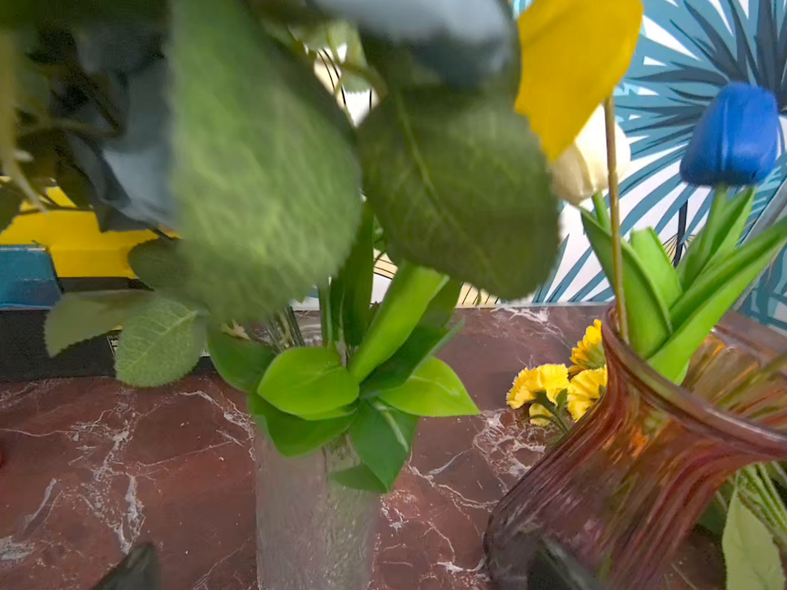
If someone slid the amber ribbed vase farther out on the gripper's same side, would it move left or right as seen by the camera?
Right
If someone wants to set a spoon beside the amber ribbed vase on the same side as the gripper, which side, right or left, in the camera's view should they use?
Left
